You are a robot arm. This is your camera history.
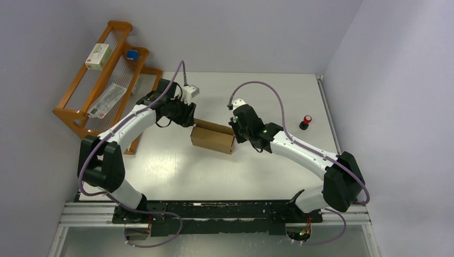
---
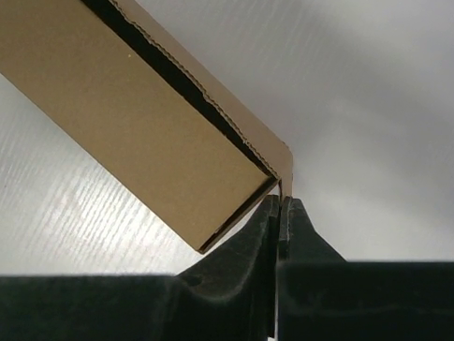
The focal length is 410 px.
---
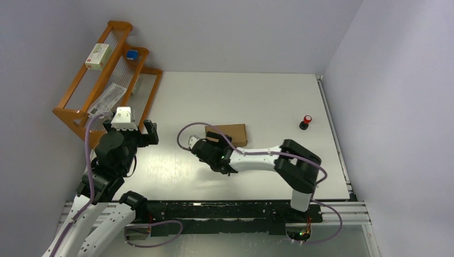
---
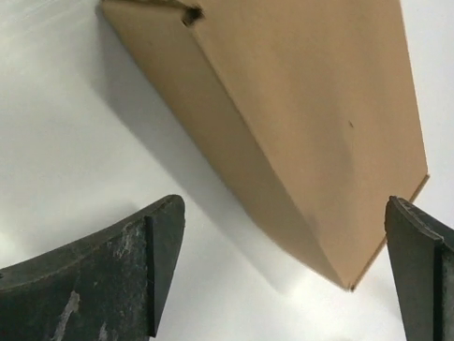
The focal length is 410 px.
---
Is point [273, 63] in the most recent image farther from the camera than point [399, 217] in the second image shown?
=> no
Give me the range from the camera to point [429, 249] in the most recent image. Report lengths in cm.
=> 9.1
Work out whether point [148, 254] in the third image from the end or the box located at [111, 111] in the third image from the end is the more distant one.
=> point [148, 254] in the third image from the end
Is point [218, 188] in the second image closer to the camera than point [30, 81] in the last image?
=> no
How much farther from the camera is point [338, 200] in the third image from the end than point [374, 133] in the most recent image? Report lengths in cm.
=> 9.2
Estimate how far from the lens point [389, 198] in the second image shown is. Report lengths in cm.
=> 25.9
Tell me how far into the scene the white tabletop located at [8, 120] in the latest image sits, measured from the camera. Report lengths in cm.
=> 13.8
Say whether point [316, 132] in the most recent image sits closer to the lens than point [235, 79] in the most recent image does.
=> no
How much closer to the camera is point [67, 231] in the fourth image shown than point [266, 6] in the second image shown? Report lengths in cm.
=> 9.4
